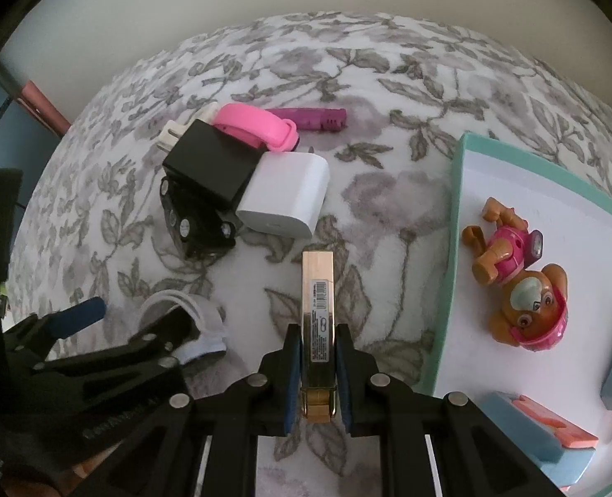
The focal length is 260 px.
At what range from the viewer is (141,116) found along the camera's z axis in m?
0.264

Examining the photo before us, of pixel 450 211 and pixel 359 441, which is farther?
pixel 450 211

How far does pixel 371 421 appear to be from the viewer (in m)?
0.060

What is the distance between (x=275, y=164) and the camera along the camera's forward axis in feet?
0.454

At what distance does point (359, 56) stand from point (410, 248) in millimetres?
210

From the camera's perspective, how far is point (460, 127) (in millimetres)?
152

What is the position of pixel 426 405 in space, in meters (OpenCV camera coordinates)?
(0.039, 0.050, 0.063)

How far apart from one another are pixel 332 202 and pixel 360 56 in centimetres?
18.0

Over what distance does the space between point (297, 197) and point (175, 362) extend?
9.5 centimetres

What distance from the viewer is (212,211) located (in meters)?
0.153

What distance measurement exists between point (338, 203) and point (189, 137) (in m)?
0.102

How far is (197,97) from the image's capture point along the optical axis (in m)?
0.236

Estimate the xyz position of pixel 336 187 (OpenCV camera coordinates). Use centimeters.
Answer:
(1.9, -3.8, 15.5)

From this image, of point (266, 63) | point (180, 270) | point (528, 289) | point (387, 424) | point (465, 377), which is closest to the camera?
point (387, 424)

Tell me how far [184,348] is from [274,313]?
5.3cm

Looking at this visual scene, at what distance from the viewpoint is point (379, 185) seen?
0.149 meters

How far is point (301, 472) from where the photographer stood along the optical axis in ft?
0.332

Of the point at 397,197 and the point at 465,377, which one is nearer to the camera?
the point at 465,377

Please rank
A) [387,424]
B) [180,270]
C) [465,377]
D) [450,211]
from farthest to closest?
[180,270] → [450,211] → [465,377] → [387,424]

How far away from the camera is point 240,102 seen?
8.28 inches

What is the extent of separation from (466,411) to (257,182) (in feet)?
0.462

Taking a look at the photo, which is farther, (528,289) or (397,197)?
(397,197)

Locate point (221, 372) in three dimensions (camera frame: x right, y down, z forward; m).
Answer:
(-0.050, 0.071, 0.131)
